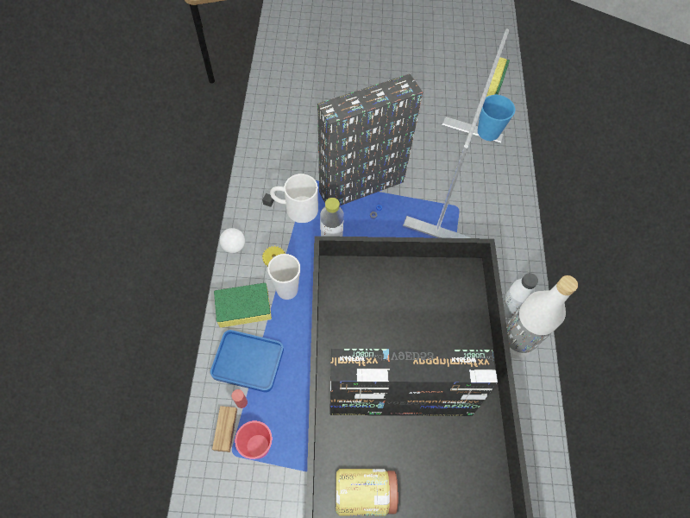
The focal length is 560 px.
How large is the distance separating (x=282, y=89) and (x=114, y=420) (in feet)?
4.156

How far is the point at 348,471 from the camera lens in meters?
1.016

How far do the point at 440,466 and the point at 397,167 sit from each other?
66.6 cm

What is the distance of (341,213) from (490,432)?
1.792ft

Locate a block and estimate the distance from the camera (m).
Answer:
[224, 429], 1.090 m

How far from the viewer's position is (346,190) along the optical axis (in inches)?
51.50

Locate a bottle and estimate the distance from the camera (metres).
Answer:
[519,293], 1.139 metres

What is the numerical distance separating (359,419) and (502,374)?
304mm

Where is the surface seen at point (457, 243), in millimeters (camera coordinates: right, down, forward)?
(250, -34, 1239)

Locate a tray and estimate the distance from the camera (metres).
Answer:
[247,361], 1.170 metres

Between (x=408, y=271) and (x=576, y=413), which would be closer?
(x=408, y=271)

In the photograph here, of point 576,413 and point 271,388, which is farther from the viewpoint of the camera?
point 576,413

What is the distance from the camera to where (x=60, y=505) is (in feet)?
5.924

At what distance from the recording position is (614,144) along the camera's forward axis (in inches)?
100.83

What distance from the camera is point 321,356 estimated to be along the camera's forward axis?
118.0 cm

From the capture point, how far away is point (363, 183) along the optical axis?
4.315 feet

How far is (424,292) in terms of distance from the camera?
125.5 cm

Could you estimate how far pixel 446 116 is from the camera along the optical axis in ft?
4.860

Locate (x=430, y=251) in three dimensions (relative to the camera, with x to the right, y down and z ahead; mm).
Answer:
(196, -17, 1272)

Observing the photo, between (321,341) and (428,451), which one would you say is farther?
(321,341)
